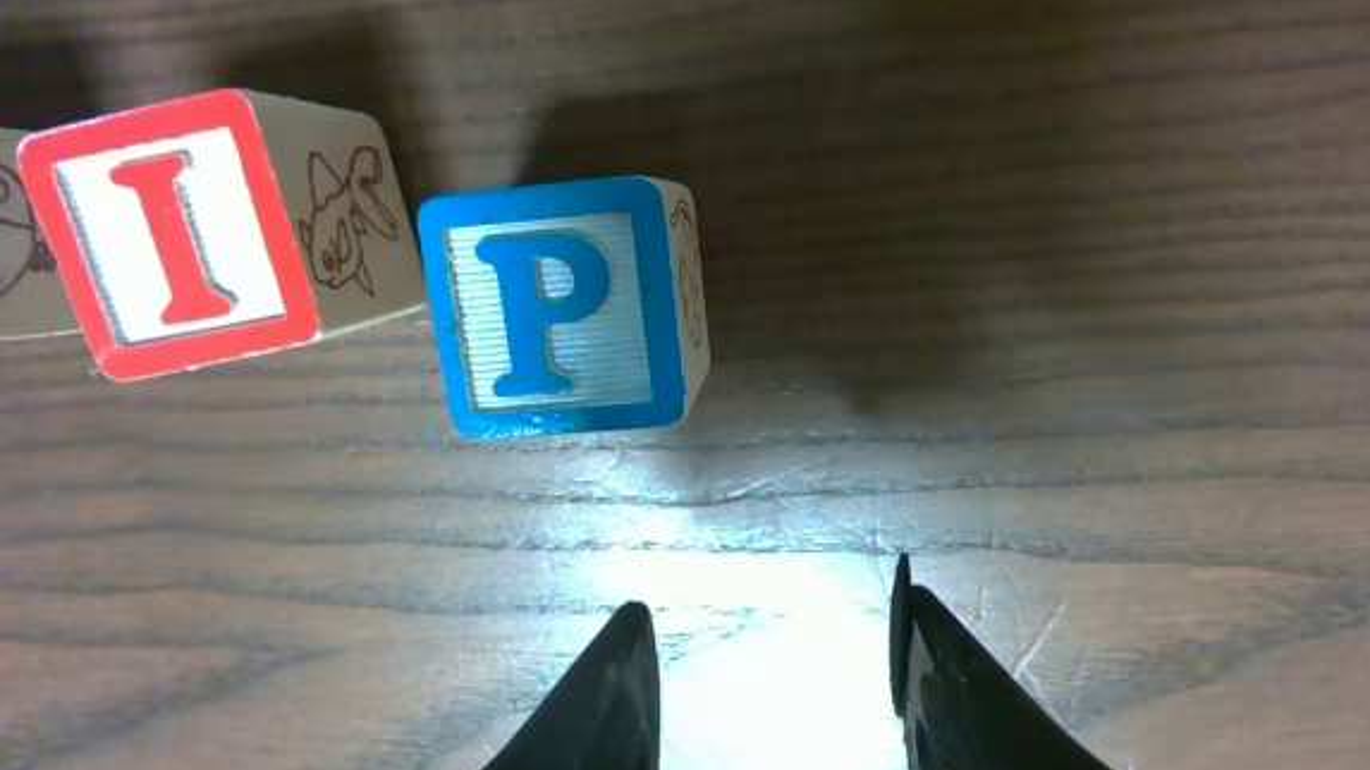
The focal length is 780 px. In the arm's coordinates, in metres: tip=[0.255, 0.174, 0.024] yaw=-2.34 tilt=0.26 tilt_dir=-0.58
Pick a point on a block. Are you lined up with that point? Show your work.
Block: at (221, 202)
Where the gripper would land: (768, 553)
Error right in the picture ≈ -0.064 m
Error up in the picture ≈ 0.056 m
Picture right, in the arm's axes = (cos(yaw), sin(yaw)) = (cos(-2.34), sin(-2.34)) = (-0.696, -0.718)
Picture up, in the arm's axes = (-sin(yaw), cos(yaw)) = (0.718, -0.696)
Move = error right · picture right + error up · picture up = -0.064 · (-0.696, -0.718) + 0.056 · (0.718, -0.696) = (0.085, 0.007) m
Target = tip + move = (0.255, 0.174) + (0.085, 0.007) = (0.340, 0.181) m
Length of the move = √(0.085² + 0.007²) = 0.085 m
Lined up (within 0.02 m)? 0.085 ≥ 0.02, so no
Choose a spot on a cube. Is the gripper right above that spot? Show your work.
Cube: at (34, 302)
Where the gripper would land: (768, 553)
Error right in the picture ≈ -0.103 m
Error up in the picture ≈ 0.043 m
Picture right, in the arm's axes = (cos(yaw), sin(yaw)) = (cos(-2.34), sin(-2.34)) = (-0.696, -0.718)
Picture up, in the arm's axes = (-sin(yaw), cos(yaw)) = (0.718, -0.696)
Move = error right · picture right + error up · picture up = -0.103 · (-0.696, -0.718) + 0.043 · (0.718, -0.696) = (0.103, 0.044) m
Target = tip + move = (0.255, 0.174) + (0.103, 0.044) = (0.358, 0.218) m
Length of the move = √(0.103² + 0.044²) = 0.112 m
Lined up (within 0.02 m)? 0.112 ≥ 0.02, so no
